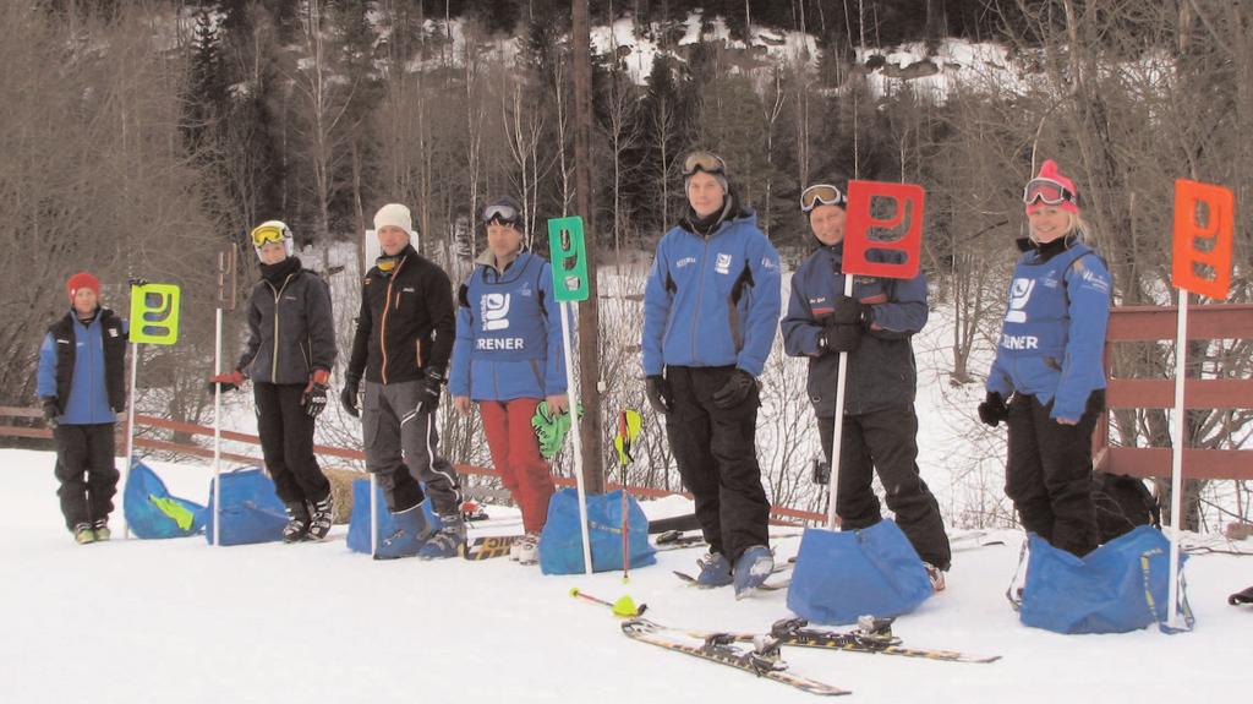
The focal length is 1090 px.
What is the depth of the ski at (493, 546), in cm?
601.2
